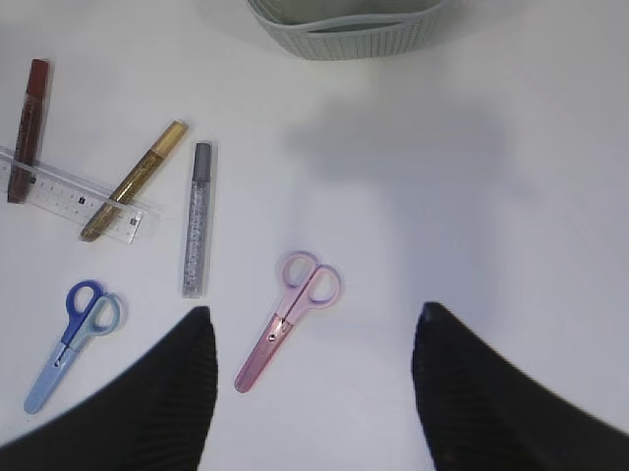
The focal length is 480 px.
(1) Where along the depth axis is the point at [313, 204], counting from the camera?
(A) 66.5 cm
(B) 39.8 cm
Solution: (B) 39.8 cm
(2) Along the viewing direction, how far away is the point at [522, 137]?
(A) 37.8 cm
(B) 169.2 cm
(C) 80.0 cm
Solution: (A) 37.8 cm
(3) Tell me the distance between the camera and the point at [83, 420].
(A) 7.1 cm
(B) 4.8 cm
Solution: (A) 7.1 cm
